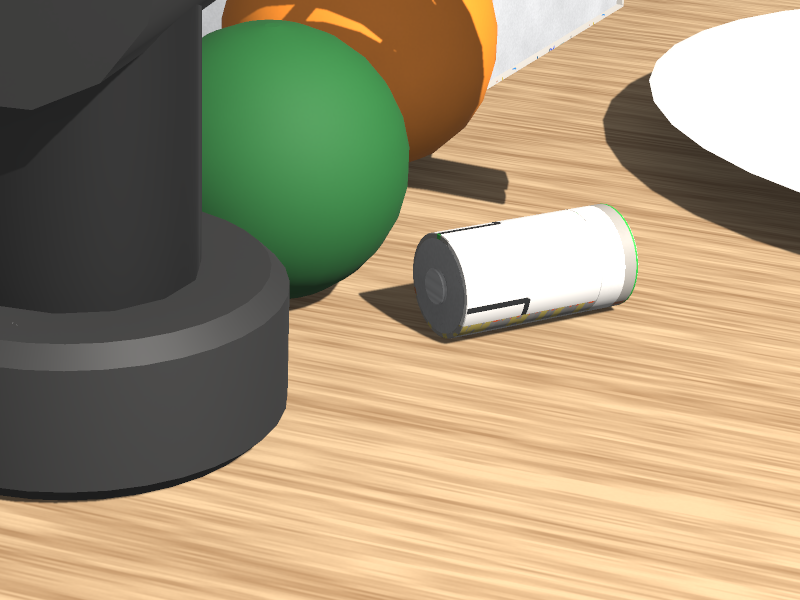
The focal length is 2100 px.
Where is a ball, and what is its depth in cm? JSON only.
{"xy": [301, 147], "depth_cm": 48.7}
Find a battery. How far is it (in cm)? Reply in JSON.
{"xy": [524, 270], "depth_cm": 50.2}
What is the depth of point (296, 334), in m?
0.508
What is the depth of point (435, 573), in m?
0.407
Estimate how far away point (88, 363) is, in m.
0.413
